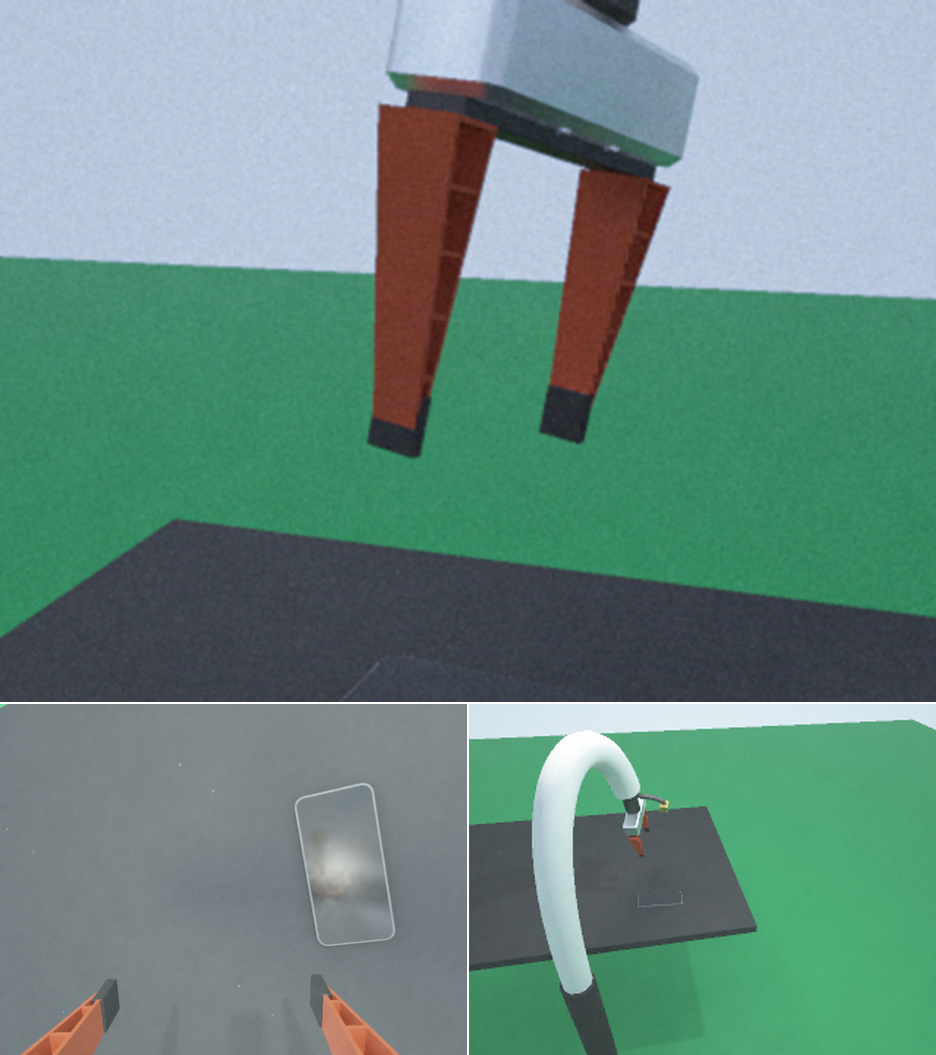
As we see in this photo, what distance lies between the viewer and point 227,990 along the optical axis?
0.356m

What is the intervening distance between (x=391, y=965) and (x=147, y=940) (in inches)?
10.37

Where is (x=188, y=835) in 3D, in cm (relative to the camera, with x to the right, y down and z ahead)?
(-4.9, -4.8, 34.5)

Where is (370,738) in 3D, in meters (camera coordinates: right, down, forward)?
(0.125, -0.128, 0.289)

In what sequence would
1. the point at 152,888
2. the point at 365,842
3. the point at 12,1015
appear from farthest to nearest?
the point at 12,1015, the point at 152,888, the point at 365,842

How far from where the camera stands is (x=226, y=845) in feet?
1.100

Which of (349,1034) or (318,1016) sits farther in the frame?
(318,1016)

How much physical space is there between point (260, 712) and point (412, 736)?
140mm

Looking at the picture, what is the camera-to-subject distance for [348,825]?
295 millimetres

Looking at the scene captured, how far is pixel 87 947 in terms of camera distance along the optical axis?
0.397m

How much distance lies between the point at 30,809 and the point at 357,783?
0.380 meters

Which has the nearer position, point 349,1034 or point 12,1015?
point 349,1034

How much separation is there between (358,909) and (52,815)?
365 mm

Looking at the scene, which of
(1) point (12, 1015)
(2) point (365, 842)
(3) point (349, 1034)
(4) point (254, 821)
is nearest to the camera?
(3) point (349, 1034)

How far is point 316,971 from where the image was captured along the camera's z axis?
328 millimetres

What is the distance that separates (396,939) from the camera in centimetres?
30.4

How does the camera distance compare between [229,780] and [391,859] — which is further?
[229,780]

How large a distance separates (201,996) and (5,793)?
0.350 m

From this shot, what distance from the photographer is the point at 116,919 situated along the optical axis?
381mm

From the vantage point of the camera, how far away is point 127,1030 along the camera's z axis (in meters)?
0.397

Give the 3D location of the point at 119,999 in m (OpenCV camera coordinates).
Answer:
(-0.141, 0.148, 0.394)

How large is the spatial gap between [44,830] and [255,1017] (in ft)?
1.106

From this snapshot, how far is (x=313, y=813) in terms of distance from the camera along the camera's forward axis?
301 mm
